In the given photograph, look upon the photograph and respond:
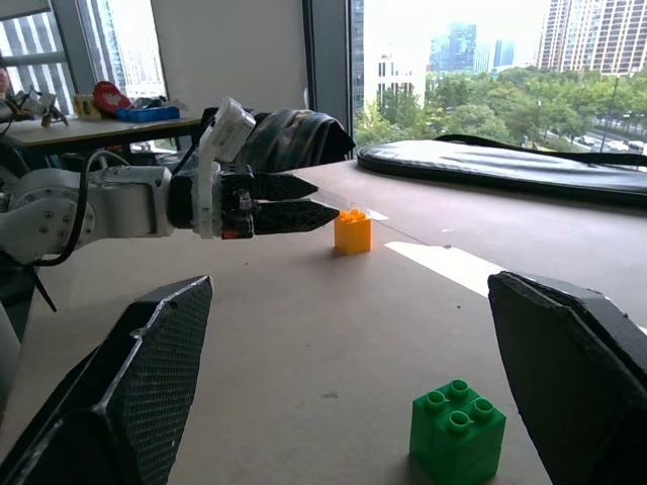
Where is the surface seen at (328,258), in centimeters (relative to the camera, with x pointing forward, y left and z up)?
(43.7, -1.2, -1.8)

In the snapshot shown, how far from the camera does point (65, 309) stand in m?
0.352

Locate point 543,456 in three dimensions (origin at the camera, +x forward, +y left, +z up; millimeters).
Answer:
(77, -44, -42)

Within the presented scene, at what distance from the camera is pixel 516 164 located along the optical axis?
2.163 feet

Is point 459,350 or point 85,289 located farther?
point 85,289

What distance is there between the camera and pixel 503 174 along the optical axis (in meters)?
0.624

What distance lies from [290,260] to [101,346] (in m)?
0.367

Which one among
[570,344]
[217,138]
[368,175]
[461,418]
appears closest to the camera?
[570,344]

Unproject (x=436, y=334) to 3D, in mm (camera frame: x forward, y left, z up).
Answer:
(305, -91, -71)

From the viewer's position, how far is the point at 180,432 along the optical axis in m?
0.079

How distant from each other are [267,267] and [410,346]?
0.179 metres

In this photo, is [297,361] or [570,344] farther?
[297,361]

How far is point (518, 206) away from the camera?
1.806ft

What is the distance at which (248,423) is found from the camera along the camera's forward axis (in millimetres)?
239

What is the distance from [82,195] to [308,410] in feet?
0.749

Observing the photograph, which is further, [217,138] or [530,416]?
[217,138]

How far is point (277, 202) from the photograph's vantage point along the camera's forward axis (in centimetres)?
36.5

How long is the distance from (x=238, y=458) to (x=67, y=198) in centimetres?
23.1

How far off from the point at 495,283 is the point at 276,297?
11.00 inches

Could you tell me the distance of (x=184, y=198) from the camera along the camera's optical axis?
0.339m

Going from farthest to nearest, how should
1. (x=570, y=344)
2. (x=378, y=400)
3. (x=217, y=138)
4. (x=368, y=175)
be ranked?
(x=368, y=175)
(x=217, y=138)
(x=378, y=400)
(x=570, y=344)

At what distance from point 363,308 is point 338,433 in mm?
130

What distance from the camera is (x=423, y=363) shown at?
277mm
